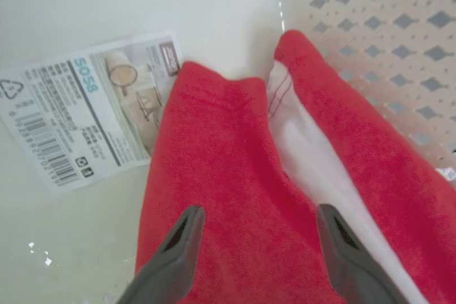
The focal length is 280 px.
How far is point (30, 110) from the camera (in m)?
0.128
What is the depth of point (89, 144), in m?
0.145
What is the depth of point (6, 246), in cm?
14.7
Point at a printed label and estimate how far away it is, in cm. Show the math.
Pixel: (77, 109)
Opposite edges: (13, 136), (167, 95)
Size in pixels = √((167 - 13)² + (136 - 95)²) = 159 px
True size ≈ 7.7 cm
Distance = focal length · true size / size in pixels = 280 · 7.7 / 159 = 13.6 cm
